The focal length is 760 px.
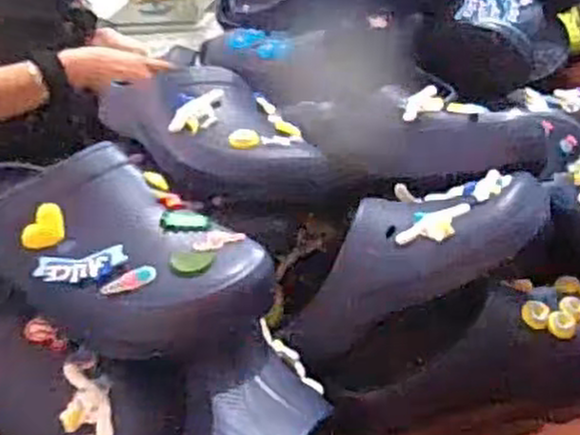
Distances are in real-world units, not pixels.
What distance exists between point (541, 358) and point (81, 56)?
879 mm

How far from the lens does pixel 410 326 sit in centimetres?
59.5

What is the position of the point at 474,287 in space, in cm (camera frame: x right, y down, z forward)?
(14.8, 5.7, 58.9)

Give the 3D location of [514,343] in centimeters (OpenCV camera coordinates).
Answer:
(18.1, 10.1, 59.0)

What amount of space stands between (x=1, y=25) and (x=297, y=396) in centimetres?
98.8

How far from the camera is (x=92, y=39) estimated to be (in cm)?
135.2

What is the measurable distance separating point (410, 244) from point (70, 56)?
779 mm

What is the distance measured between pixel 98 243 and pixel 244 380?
0.462 feet

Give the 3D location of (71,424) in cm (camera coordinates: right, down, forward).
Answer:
(-14.2, 14.1, 57.3)

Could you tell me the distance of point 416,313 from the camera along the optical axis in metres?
0.59

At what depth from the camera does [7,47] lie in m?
1.33

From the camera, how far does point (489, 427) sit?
592 mm

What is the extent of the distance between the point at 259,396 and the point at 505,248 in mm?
216

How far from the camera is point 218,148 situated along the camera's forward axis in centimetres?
68.2

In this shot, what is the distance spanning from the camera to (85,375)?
1.931ft

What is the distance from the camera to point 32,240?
58.5 centimetres

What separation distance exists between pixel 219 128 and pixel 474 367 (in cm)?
30.0

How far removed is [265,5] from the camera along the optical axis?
924mm
